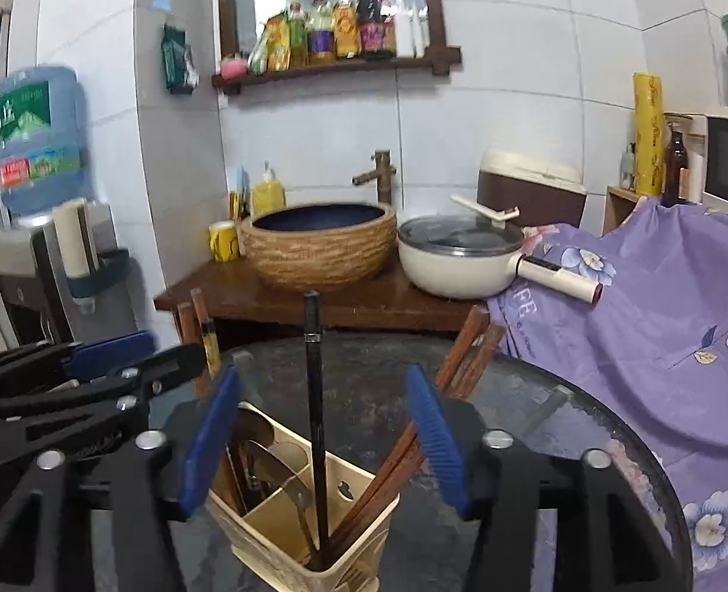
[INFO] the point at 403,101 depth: 96.3 cm
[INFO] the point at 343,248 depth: 74.7 cm
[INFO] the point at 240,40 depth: 93.8 cm
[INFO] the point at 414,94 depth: 94.9 cm
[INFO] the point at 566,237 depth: 72.6 cm
